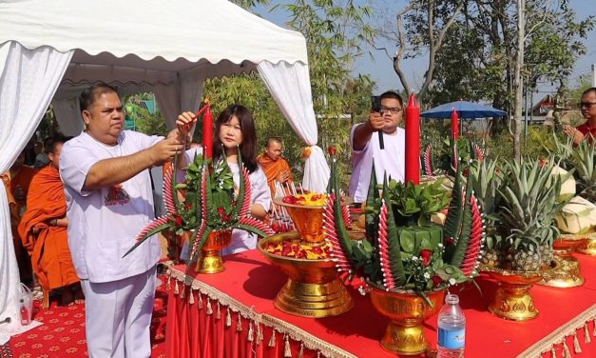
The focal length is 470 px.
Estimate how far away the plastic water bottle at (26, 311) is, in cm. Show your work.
Opposite edges: (26, 299), (26, 325)
Physical span ≈ 17.1 cm
Span in pixels = 325 - 299 = 26 px
Depth = focal length · physical span / span in pixels = 470 · 17.1 / 26 = 309.1 cm
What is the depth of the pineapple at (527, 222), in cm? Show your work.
Opposite edges: (532, 159), (525, 272)
Physical span ≈ 29.8 cm
Span in pixels = √((532 - 525)² + (272 - 159)²) = 113 px
Depth = focal length · physical span / span in pixels = 470 · 29.8 / 113 = 123.9 cm
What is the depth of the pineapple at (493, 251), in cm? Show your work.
Opposite edges: (491, 234), (491, 269)
Physical span ≈ 9.6 cm
Span in pixels = 269 - 234 = 35 px
Depth = focal length · physical span / span in pixels = 470 · 9.6 / 35 = 128.9 cm
